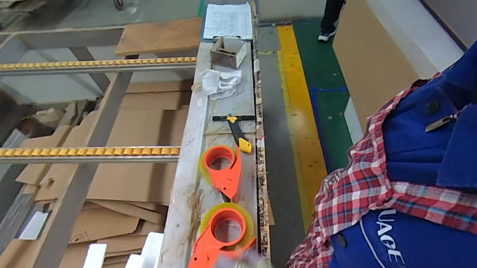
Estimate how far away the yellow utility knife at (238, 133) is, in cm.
70.8
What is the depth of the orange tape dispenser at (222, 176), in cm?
60.9
